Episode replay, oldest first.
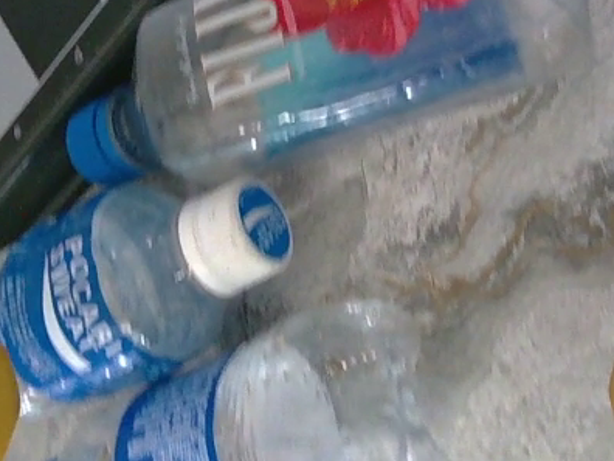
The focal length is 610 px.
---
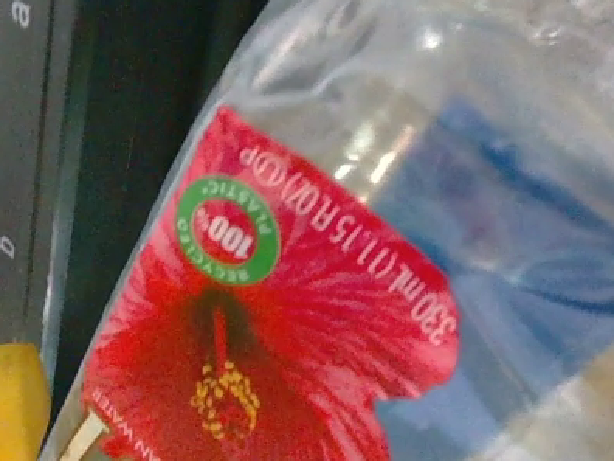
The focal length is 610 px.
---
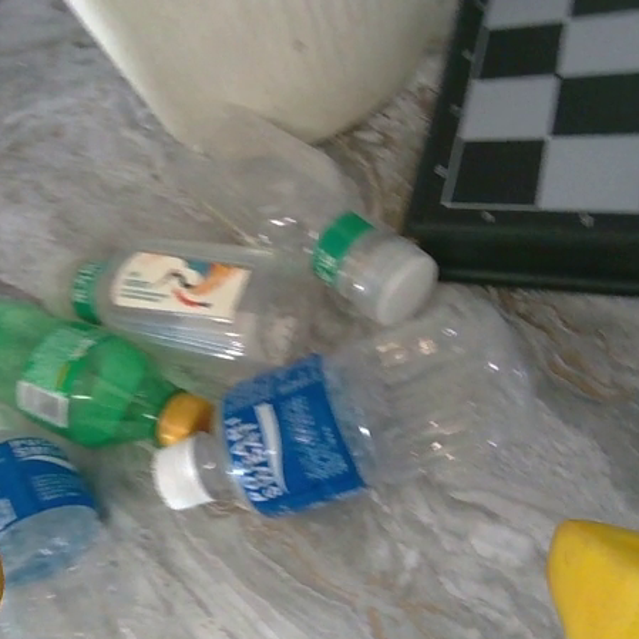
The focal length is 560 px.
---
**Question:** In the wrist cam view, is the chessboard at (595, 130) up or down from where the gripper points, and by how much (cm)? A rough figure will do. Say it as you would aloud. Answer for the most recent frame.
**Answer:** Up five centimetres

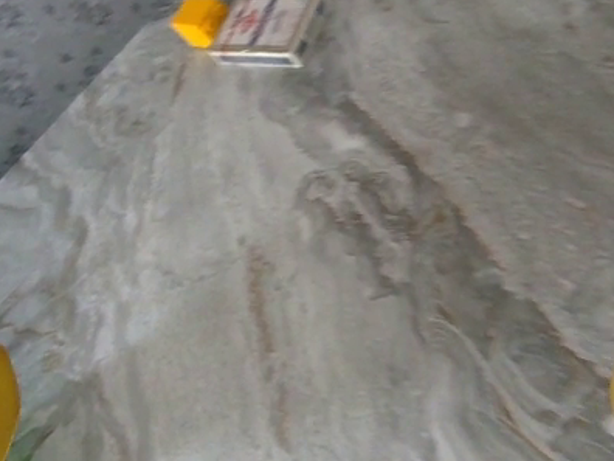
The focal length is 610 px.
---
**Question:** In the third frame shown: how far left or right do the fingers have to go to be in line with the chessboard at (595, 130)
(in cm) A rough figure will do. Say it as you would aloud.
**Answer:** Right fifteen centimetres

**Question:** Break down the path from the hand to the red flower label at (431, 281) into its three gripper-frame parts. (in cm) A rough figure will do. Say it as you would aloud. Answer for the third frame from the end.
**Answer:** Right one centimetre; up three centimetres; back two centimetres

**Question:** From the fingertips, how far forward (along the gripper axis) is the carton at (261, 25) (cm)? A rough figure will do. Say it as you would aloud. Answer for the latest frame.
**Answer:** Forty centimetres

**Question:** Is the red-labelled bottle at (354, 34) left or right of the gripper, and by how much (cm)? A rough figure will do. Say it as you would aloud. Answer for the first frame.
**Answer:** Right one centimetre

